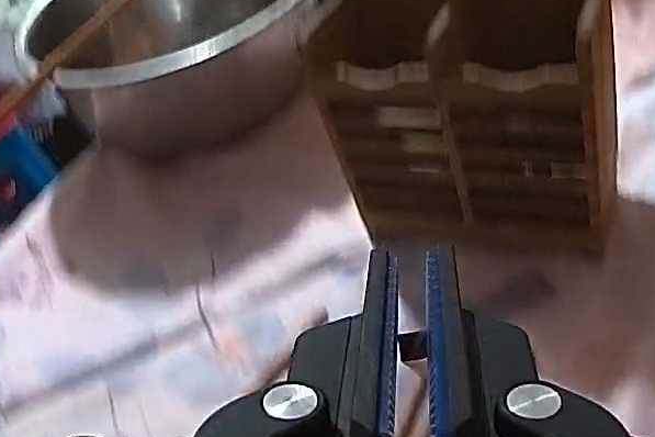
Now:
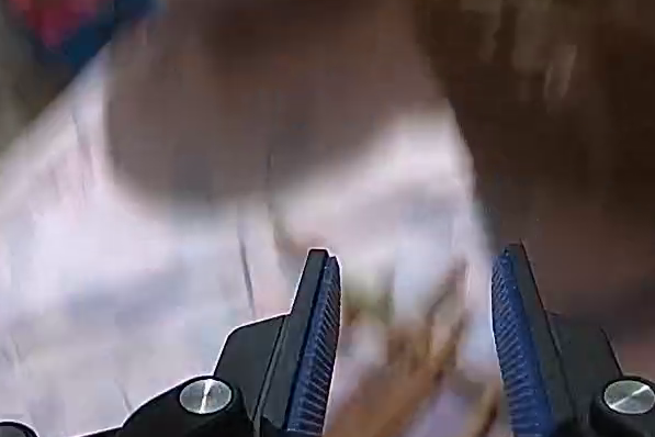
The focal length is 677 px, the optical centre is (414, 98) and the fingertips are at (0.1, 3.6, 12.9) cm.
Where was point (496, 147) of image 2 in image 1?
[390, 209]
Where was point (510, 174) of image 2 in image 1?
[401, 229]
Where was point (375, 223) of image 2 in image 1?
[307, 279]
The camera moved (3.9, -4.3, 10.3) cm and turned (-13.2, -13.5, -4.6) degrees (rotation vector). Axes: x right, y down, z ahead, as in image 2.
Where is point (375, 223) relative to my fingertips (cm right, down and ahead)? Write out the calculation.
Match in image 1: (307, 279)
Lens distortion: small
With the camera's turn undone = (307, 279) rotated by (13.2, 13.5, 4.6) degrees = (461, 115)
Parallax in y = 115 - 223 = -108 px
Pixels from centre = 115 - 98 = 17 px
Depth = (focal length * move down - pixels from centre * move ahead) / parallax = (677 * (-4.3) - 17 * 10.3) / (-108) = (-2911.1 - 175.1) / (-108) = -3086.2 / (-108) = 28.6 cm
Right of the camera = (x - centre x) * depth / focal length = (375 - 414) * 28.6 / 677 = -1.6 cm
Down from the camera = (y - centre y) * depth / focal length = (223 - 98) * 28.6 / 677 = 5.3 cm
From the fingertips = (right, down, depth) - fingertips = (-1.6, 5.3, 28.6) - (0.1, 3.6, 12.9) = (-1.7, 1.7, 15.7) cm
If I closed now, would that point be between the fingertips? no
